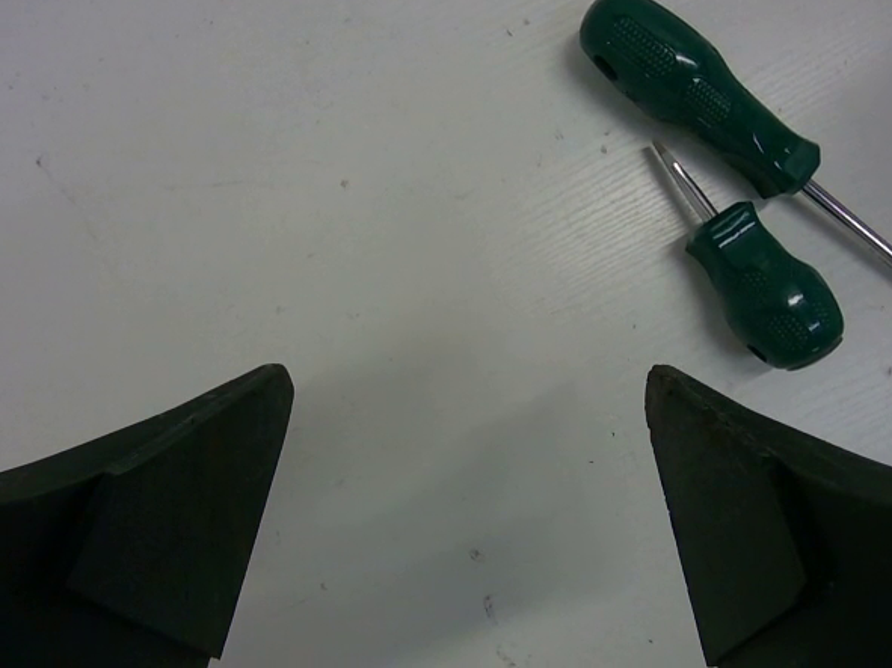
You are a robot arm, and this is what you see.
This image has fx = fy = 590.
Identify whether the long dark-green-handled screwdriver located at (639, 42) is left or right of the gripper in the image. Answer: Right
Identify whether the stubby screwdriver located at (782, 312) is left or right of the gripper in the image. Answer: Right
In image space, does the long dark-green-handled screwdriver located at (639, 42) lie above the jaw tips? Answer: Yes
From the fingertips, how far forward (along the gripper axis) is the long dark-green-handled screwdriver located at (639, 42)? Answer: Roughly 112 mm
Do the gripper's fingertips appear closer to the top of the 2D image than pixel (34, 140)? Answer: No
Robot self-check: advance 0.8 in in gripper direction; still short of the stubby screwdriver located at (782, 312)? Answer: Yes
